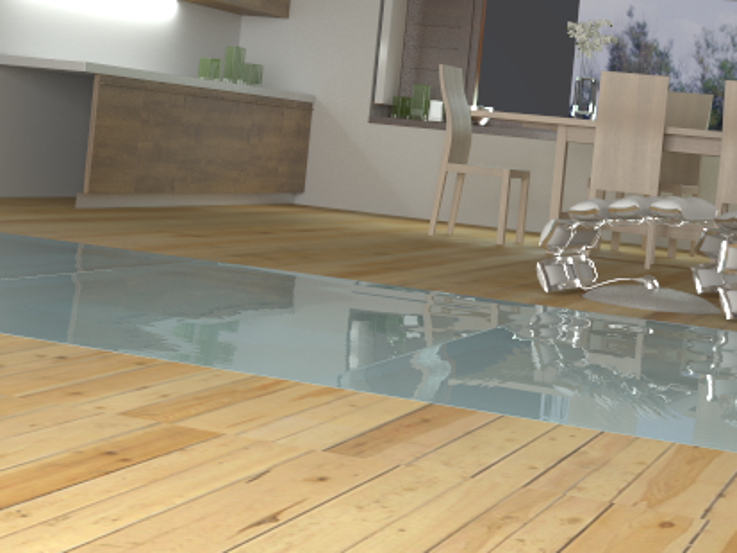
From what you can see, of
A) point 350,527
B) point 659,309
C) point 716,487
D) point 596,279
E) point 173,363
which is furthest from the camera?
point 596,279

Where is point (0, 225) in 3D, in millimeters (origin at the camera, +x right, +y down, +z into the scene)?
(-1629, -226, 6997)

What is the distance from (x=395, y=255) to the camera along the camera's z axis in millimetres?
7525

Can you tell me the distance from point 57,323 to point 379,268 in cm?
278

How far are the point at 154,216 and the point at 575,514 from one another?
627cm

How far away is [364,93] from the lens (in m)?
11.3

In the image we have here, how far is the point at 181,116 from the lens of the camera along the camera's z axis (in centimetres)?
953

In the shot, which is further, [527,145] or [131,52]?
[527,145]

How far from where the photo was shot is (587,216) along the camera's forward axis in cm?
621

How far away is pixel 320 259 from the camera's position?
22.6 ft

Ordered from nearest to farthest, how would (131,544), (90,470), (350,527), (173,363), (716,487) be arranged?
(131,544)
(350,527)
(90,470)
(716,487)
(173,363)

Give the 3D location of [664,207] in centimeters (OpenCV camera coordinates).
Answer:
(113, -26, 605)

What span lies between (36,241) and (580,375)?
9.72 feet

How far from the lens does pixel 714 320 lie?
5.96 m

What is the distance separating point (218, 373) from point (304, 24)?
815 centimetres

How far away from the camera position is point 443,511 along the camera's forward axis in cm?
249

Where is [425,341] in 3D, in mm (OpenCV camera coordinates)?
(160, 180, 4490)

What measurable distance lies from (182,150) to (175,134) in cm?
15

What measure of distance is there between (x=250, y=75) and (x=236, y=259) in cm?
437

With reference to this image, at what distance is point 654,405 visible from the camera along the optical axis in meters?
3.75

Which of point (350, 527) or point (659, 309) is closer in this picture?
point (350, 527)

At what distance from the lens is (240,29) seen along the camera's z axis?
11.6 metres

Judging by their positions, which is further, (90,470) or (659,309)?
(659,309)
